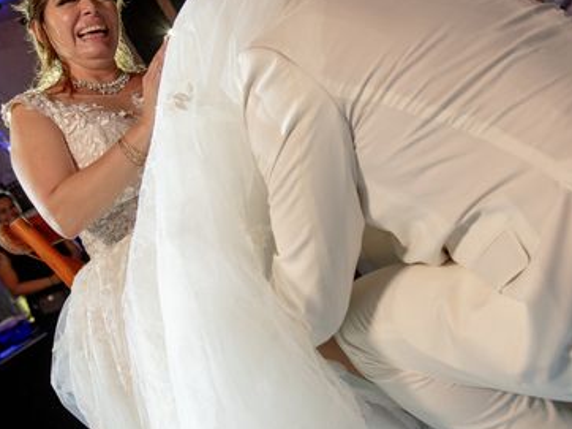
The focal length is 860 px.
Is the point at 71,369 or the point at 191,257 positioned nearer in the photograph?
the point at 191,257

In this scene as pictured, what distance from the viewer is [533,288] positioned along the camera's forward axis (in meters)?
1.17

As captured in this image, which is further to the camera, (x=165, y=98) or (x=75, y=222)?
(x=75, y=222)

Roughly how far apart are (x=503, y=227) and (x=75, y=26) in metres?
1.51

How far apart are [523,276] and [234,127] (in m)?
0.55

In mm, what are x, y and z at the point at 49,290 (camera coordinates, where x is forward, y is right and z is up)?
(6159, -1665, -531)

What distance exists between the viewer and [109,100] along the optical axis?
239 cm

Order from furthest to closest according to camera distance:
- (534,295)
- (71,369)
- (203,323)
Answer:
(71,369)
(203,323)
(534,295)

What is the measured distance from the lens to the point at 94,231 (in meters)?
2.23

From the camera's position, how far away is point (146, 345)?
1.57 m

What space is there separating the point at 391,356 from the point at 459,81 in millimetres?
516

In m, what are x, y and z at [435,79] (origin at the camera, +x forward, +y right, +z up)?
(1.22, 0.22, 0.19)

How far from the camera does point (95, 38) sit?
2314 millimetres

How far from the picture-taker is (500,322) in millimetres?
1258

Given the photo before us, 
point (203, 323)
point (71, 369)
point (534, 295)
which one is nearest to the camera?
point (534, 295)

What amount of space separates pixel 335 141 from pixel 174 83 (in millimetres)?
391

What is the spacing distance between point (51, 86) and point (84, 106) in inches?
5.6

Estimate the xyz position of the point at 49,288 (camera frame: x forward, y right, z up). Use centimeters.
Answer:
(615, -166, -52)

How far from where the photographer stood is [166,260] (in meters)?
1.47

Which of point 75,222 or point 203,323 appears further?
point 75,222

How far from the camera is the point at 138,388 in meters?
1.66

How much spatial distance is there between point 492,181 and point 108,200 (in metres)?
1.12

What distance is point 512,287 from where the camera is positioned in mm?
1228
